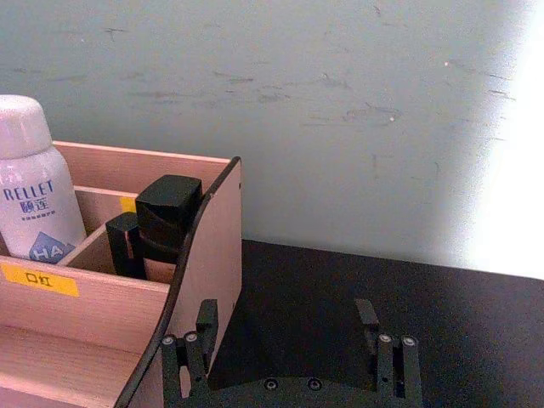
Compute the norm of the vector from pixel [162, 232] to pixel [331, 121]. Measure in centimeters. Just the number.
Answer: 21.4
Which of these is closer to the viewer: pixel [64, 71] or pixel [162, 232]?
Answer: pixel [162, 232]
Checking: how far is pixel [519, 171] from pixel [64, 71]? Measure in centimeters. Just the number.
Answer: 48.1
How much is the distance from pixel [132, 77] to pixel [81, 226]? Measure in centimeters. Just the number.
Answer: 19.2
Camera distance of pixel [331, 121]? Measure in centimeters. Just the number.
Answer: 33.4
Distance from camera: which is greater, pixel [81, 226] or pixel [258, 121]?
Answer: pixel [258, 121]
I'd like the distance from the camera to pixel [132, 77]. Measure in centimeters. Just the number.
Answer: 34.7
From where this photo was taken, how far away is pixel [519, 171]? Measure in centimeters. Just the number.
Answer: 32.6
